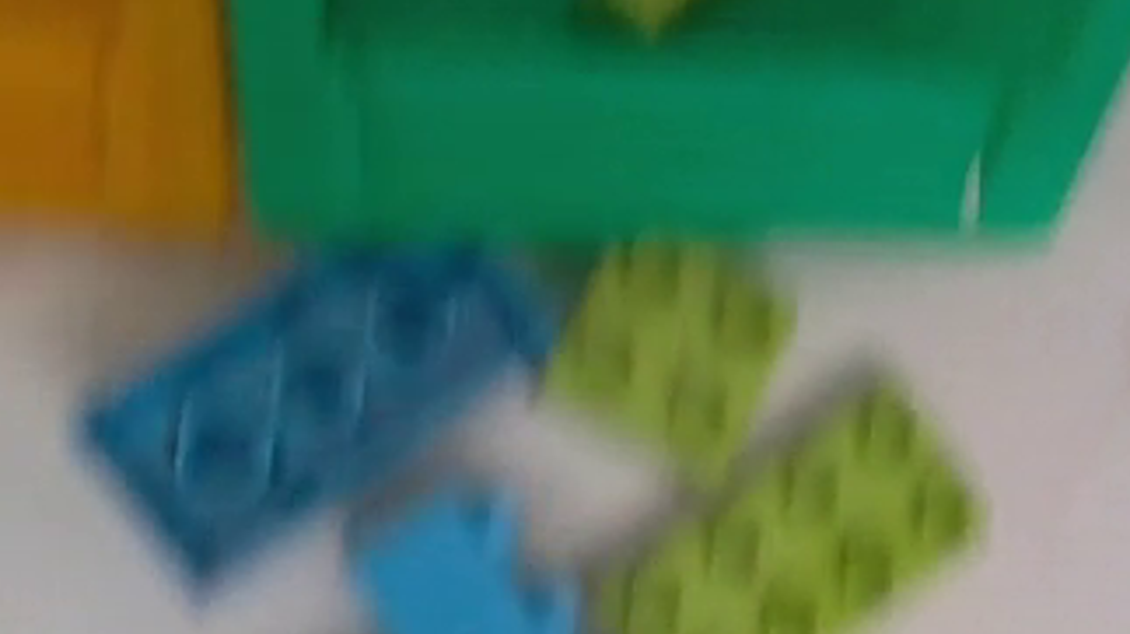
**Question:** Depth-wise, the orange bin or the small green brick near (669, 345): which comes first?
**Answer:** orange bin

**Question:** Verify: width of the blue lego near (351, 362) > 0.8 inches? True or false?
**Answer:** True

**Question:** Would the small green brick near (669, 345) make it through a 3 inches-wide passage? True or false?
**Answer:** True

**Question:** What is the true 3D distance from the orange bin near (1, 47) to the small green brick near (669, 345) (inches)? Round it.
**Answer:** 4

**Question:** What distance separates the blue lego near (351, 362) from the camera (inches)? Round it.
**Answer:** 8

